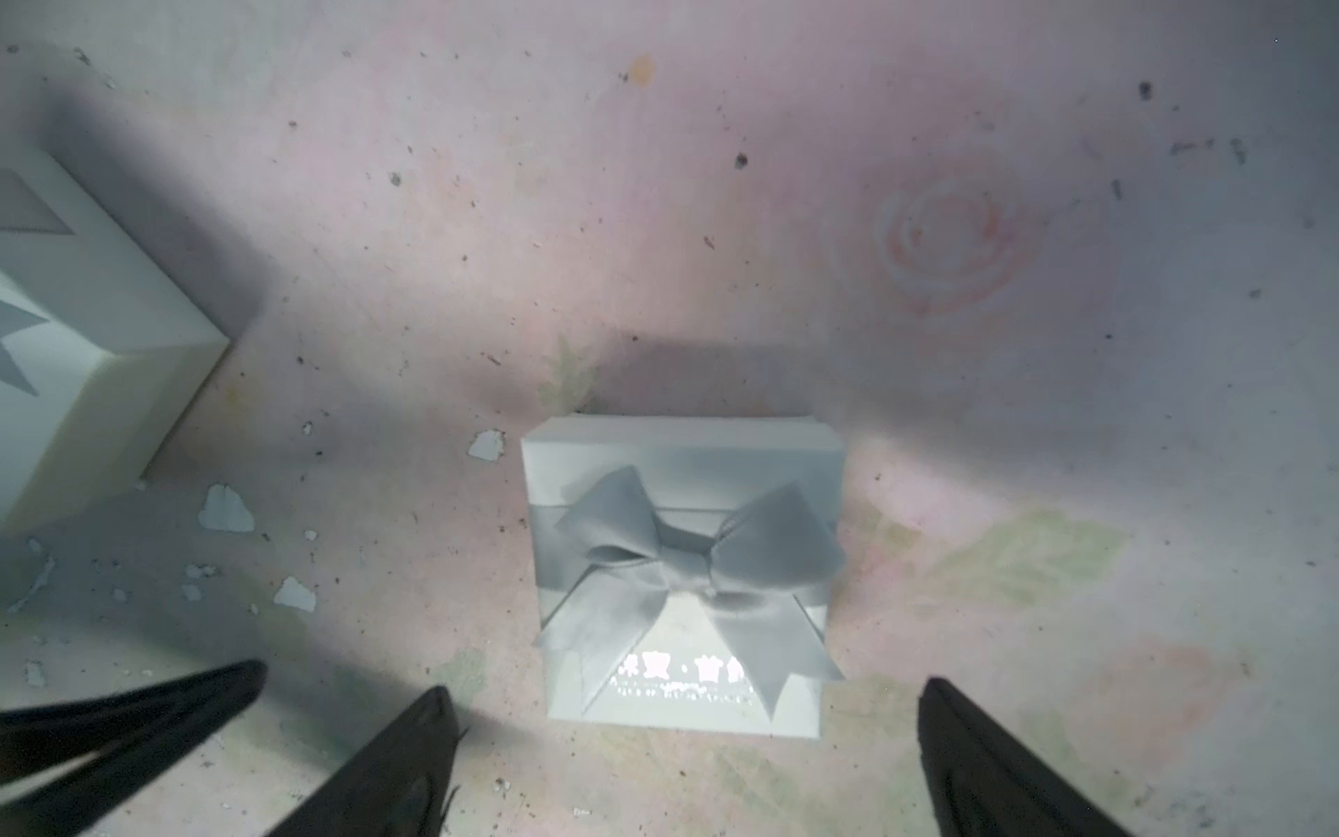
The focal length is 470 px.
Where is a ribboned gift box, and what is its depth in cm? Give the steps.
Pixel: (634, 483)
Endpoints: (535, 574), (831, 578)
Apparent span = √((831 - 535)² + (578 - 574)²) = 296 px
Real span ≈ 7.3 cm
Distance = focal length · real span / apparent span = 470 · 7.3 / 296 = 11.6 cm
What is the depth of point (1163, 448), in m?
0.131
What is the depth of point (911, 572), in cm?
14.6
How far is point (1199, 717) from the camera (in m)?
0.149
